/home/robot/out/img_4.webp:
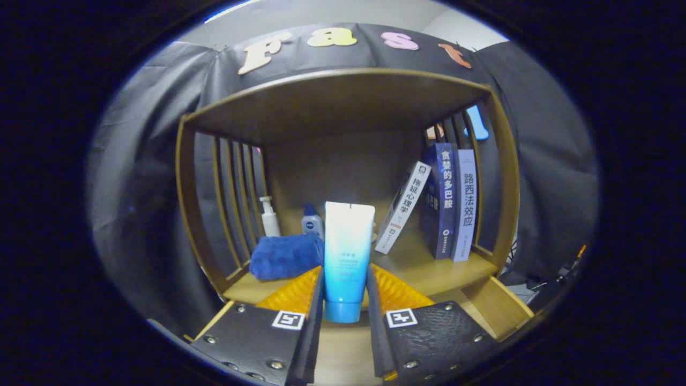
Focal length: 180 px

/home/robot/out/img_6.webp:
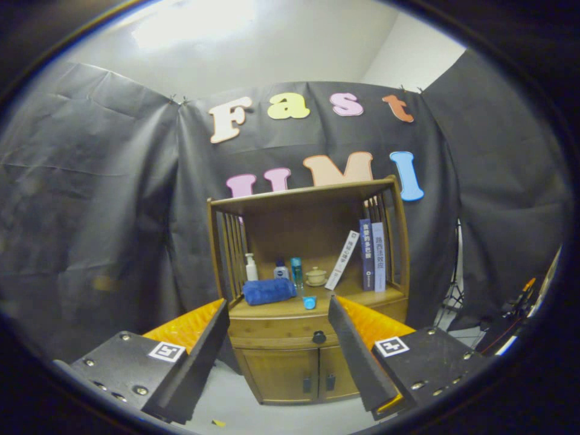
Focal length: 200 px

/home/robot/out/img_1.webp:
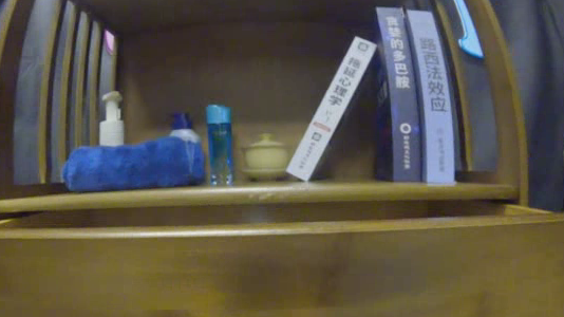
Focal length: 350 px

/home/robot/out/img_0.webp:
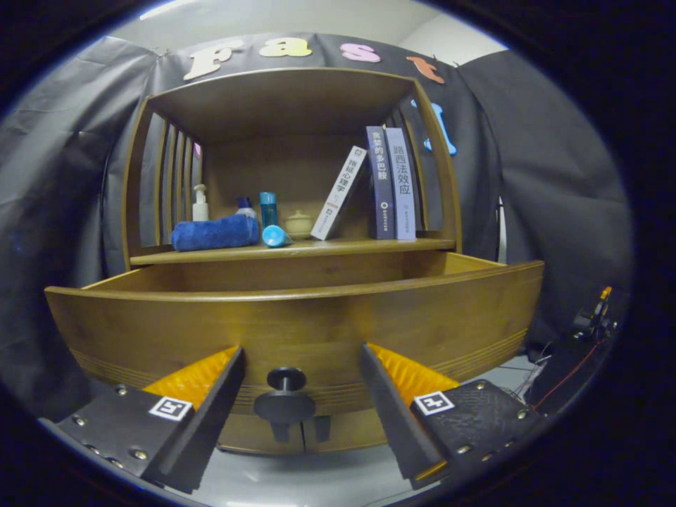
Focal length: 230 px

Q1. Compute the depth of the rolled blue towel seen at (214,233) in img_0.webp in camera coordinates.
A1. Approx. 37.4 centimetres

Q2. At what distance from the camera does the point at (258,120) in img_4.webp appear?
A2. Approx. 28.6 centimetres

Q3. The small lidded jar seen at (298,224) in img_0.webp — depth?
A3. Approx. 54.5 centimetres

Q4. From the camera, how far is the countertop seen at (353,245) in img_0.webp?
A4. Approx. 32.4 centimetres

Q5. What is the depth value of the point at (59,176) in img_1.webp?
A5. Approx. 40.3 centimetres

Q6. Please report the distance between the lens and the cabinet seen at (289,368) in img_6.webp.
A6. Approx. 45.2 centimetres

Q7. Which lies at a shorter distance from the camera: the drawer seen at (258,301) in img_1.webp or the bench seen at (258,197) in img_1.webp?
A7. The drawer

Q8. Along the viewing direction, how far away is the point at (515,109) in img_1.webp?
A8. Approx. 29.9 centimetres

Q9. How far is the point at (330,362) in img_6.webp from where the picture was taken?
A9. Approx. 44.7 centimetres

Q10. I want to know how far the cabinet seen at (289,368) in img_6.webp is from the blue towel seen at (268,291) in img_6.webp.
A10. Approx. 31.9 centimetres

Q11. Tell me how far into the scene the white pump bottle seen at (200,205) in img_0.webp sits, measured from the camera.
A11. Approx. 50.9 centimetres

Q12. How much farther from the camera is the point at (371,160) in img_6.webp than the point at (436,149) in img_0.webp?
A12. 58.7 centimetres

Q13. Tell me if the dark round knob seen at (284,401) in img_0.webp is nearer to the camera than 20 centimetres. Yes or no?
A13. Yes

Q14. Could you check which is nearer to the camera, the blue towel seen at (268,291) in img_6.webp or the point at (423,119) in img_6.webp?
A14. The blue towel seen at (268,291) in img_6.webp

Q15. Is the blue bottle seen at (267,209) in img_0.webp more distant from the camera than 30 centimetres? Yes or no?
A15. Yes

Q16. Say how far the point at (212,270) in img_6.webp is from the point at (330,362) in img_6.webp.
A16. Approx. 67.7 centimetres

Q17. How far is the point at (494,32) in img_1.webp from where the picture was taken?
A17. Approx. 31.1 centimetres

